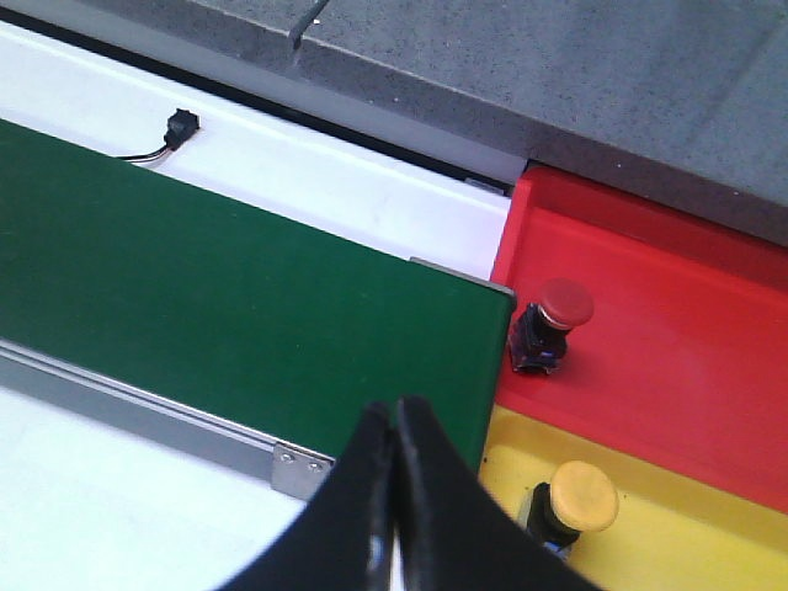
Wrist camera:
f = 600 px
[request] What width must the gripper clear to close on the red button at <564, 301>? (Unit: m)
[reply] Roughly 0.035 metres
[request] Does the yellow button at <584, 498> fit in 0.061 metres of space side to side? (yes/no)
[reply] Yes
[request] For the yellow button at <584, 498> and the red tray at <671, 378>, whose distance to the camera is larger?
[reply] The red tray
